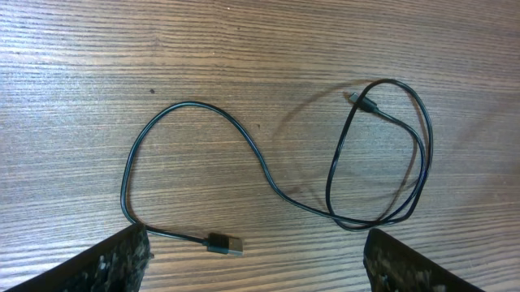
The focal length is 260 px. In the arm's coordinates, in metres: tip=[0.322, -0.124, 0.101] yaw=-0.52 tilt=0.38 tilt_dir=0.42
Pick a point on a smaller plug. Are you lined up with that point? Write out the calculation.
Smaller plug: pixel (367, 105)
Spot straight below the gripper: (225, 168)
Offset right in the image ≈ 0.120 m
Offset up in the image ≈ 0.049 m
Image right, in the arm's axes = (cos(yaw), sin(yaw)) = (cos(-0.52), sin(-0.52)) = (0.868, -0.497)
Image up, in the arm's axes = (-sin(yaw), cos(yaw)) = (0.497, 0.868)
Move = offset right × image right + offset up × image up = 0.120 × (0.868, -0.497) + 0.049 × (0.497, 0.868) = (0.129, -0.017) m
Goal = tip + move = (0.322, -0.124) + (0.129, -0.017) = (0.451, -0.141) m
Distance to move = √(0.129² + (-0.017)²) = 0.130 m
Lined up (within 0.02 m)? 0.130 ≥ 0.02, so no
